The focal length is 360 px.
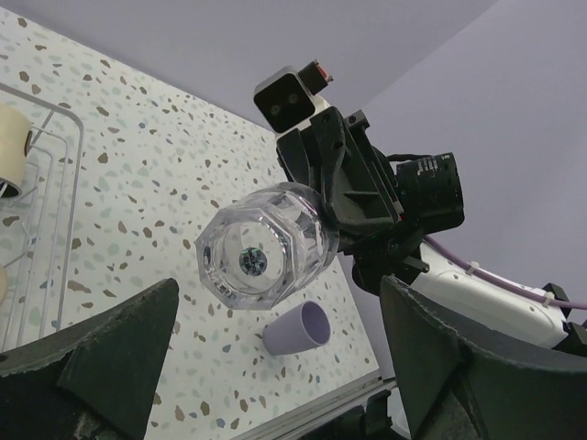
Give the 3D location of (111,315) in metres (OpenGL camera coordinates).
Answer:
(-0.055, -0.027, -0.104)

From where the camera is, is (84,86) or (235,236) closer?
(235,236)

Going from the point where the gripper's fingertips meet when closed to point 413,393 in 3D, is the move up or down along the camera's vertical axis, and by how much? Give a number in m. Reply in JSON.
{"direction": "down", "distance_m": 0.027}

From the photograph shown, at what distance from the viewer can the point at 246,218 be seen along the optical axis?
0.507 feet

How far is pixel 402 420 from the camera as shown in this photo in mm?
581

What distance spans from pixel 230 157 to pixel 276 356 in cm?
45.3

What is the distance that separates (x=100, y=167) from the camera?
1.812 ft

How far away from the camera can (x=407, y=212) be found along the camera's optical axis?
13.24 inches

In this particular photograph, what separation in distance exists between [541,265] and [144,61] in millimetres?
937

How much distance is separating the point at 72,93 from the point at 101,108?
0.150 ft

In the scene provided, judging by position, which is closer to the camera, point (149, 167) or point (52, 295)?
point (52, 295)

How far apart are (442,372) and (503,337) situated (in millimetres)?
16

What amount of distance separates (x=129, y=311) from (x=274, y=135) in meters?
0.997

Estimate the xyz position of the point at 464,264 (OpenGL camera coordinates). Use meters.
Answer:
(0.184, -0.046, -0.396)

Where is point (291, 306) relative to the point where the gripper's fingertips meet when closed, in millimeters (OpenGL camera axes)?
(-9, -149, -594)

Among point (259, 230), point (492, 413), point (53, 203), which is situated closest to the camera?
point (492, 413)

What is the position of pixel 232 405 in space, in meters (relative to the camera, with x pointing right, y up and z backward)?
(-0.100, -0.272, -0.529)

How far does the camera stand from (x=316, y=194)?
20.6 centimetres

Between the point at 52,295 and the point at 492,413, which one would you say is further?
the point at 52,295

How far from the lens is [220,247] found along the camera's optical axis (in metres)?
0.156

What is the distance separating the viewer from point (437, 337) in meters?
0.087

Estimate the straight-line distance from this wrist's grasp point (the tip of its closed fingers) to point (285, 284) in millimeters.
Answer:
8

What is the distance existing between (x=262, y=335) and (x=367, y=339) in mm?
373

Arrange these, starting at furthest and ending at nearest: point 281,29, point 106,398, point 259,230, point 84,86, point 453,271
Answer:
point 281,29, point 84,86, point 453,271, point 259,230, point 106,398

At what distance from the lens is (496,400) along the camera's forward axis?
6.1 cm

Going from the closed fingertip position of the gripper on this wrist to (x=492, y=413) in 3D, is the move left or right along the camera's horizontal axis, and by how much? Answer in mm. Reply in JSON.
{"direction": "right", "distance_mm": 42}

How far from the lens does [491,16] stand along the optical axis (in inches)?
34.59
